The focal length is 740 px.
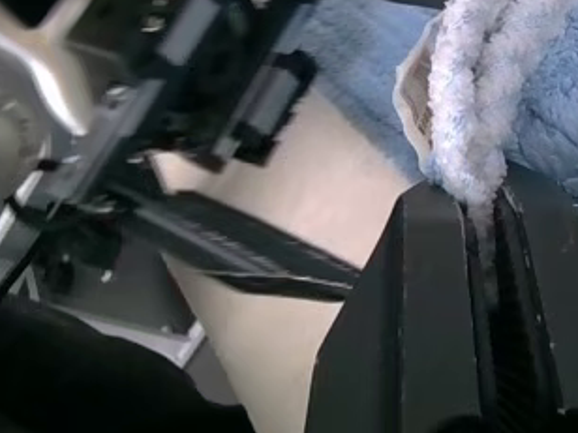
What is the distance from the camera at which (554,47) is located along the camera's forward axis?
3.85 inches

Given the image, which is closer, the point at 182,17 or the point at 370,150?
the point at 182,17

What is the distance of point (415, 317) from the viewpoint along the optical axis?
2.67 inches

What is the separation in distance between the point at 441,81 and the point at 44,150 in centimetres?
21.5

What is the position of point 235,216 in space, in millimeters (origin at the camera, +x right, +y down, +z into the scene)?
(-11, 0, 161)

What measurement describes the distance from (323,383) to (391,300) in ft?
0.034

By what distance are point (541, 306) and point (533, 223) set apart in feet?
0.037

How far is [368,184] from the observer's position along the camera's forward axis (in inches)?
9.67

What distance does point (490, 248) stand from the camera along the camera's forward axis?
0.080 m

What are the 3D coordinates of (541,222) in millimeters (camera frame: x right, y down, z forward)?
(26, 1, 75)

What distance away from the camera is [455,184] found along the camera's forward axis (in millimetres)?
83

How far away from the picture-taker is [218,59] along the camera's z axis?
19.1 centimetres

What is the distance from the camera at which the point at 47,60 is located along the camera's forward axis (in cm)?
18.1

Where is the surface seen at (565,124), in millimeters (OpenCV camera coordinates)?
(37, -12, 96)

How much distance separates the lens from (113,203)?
0.173 meters

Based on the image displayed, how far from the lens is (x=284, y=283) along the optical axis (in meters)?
0.142

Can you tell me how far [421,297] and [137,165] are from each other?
122mm

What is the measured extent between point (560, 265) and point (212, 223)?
98 mm
